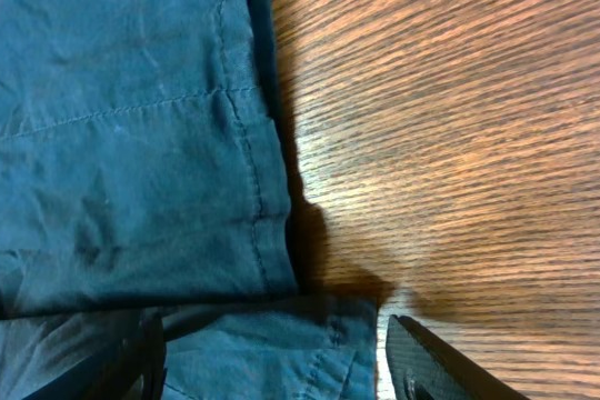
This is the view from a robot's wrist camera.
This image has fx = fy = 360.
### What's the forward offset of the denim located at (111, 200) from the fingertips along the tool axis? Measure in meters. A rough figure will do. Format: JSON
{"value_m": 0.06}

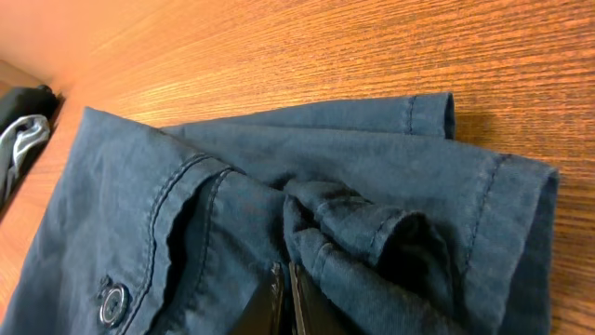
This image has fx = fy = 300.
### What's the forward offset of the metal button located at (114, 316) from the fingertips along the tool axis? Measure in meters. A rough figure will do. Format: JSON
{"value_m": 0.02}

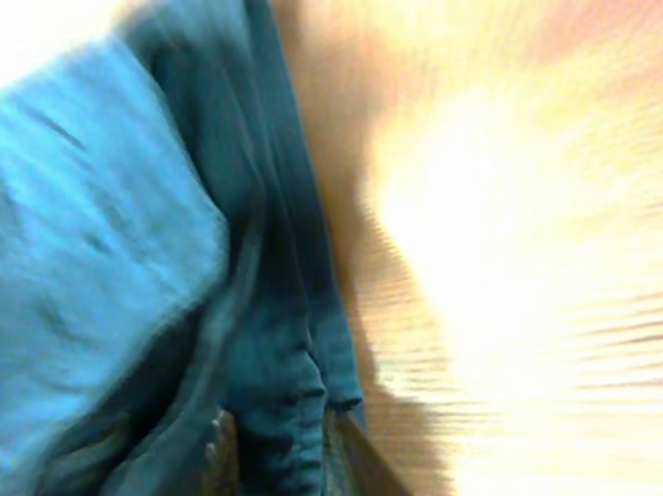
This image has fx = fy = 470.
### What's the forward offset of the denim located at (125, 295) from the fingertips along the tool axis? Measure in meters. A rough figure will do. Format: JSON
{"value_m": 0.12}

